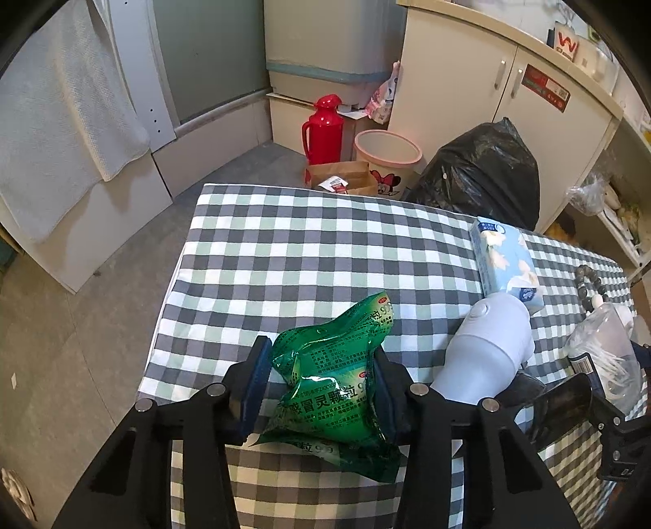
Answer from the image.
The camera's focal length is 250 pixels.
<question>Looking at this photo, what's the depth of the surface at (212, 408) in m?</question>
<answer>0.066 metres</answer>
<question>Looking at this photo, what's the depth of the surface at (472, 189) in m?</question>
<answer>0.576 metres</answer>
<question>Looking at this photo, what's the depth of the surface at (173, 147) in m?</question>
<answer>0.783 metres</answer>
